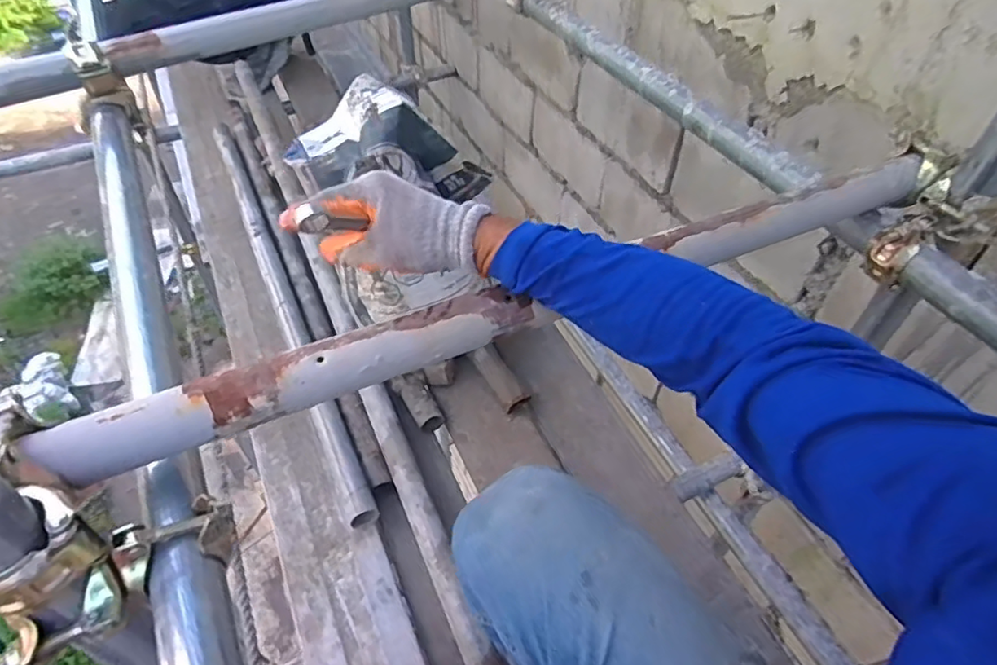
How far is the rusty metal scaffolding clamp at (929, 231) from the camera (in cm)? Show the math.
Endpoints: (863, 266), (976, 213)
Real size ~ 13.9 cm
Size in pixels = sqrt((976 - 863)**2 + (266 - 213)**2) = 125 px
Focal length ~ 580 px
Depth = focal length * real size / size in pixels = 580 * 13.9 / 125 = 64.5 cm
